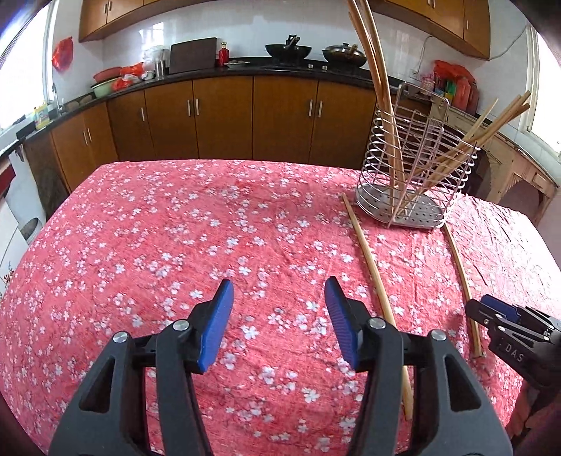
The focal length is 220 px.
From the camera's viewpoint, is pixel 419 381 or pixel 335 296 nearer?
pixel 419 381

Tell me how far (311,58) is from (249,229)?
67.82 inches

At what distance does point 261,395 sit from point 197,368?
7.8 centimetres

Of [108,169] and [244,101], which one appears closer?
[108,169]

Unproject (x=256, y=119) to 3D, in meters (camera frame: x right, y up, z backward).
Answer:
(-0.145, 0.663, -1.202)

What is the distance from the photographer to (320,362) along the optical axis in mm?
129

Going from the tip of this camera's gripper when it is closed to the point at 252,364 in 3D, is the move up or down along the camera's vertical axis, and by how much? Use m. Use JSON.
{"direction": "down", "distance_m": 0.058}

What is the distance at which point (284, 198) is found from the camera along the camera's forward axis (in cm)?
26.5

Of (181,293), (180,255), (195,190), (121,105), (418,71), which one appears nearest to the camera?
(181,293)

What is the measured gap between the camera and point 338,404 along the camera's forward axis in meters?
0.104

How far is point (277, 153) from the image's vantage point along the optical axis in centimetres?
136.4

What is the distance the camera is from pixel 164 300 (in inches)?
6.05

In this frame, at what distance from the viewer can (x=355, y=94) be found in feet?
3.471

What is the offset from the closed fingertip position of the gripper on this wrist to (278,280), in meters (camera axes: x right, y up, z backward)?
(-0.001, -0.010, -0.048)

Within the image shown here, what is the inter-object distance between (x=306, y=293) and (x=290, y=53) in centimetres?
143.5

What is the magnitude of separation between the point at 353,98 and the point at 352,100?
0.049 ft

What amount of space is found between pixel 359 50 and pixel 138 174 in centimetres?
184.7

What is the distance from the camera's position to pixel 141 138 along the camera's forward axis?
1.241 metres

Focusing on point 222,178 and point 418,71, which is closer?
point 222,178

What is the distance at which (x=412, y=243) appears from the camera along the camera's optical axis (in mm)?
222

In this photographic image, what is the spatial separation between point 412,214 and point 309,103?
112.9cm

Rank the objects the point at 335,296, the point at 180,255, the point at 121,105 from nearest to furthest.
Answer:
1. the point at 335,296
2. the point at 180,255
3. the point at 121,105

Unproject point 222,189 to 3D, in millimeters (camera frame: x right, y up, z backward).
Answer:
(-75, 50, -272)

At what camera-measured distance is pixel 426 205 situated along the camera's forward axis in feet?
0.880

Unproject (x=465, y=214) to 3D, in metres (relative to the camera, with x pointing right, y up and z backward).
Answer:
(0.336, 0.025, -0.285)

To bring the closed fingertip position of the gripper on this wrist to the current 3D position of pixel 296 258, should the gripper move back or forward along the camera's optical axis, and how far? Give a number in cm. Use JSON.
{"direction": "forward", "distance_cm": 6.8}

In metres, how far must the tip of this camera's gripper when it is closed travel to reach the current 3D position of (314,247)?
0.088
